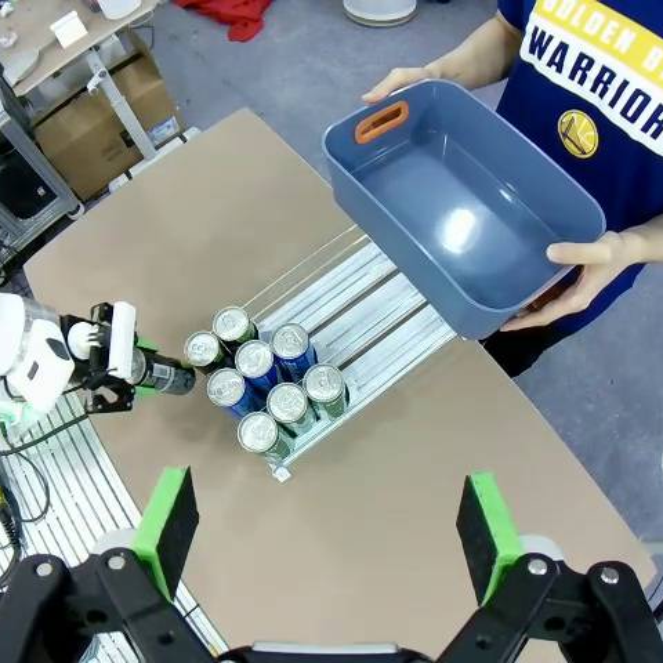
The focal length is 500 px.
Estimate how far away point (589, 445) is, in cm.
154.2
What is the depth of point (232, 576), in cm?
69.3
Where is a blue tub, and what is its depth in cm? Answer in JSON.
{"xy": [448, 187], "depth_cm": 59.6}
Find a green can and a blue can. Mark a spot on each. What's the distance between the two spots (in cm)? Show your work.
Green can: pixel (325, 386), depth ≈ 62.9 cm
Blue can: pixel (290, 344), depth ≈ 65.2 cm
Offset across the image ≈ 6.9 cm
Depth offset = 65.2 - 62.9 = 2.3 cm
Straight-line distance = √(offset across the image² + depth offset²) = √(6.9² + 2.3²) = 7.3 cm
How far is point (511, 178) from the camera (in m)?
0.553
